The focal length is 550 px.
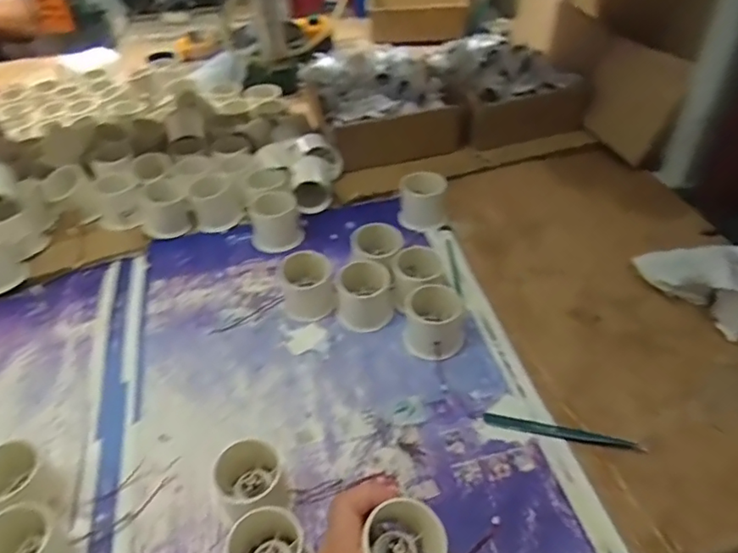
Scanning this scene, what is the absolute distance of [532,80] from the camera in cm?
80.0

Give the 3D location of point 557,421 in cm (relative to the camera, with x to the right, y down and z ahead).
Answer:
(16.2, 12.5, 47.1)

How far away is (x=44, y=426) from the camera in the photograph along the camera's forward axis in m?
0.490

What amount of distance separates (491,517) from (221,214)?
0.454m

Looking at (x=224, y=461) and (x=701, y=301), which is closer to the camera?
(x=224, y=461)

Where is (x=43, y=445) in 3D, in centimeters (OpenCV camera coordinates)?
(-28.4, 14.8, 47.7)

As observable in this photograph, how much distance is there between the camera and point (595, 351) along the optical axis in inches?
19.94

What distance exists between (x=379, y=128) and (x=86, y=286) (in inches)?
17.35

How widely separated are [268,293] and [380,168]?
33.4 centimetres

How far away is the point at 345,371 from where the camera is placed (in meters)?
0.514

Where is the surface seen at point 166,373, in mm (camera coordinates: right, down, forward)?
(-193, 92, 520)

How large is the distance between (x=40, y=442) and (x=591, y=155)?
28.25 inches

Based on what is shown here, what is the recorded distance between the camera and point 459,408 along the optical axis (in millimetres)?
483

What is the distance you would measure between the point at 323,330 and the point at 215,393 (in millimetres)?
119

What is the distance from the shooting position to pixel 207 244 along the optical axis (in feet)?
2.163

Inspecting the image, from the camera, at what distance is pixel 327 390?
0.501m

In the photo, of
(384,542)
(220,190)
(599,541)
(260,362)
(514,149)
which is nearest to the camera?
(384,542)

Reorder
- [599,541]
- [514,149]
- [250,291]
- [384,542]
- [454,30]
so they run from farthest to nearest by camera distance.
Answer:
[454,30] → [514,149] → [250,291] → [599,541] → [384,542]

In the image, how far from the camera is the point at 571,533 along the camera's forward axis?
39.7 centimetres

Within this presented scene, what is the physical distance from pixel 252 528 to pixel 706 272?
0.473m

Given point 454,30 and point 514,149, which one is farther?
point 454,30

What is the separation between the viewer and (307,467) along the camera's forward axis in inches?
17.71

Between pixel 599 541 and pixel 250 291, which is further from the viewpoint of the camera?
pixel 250 291
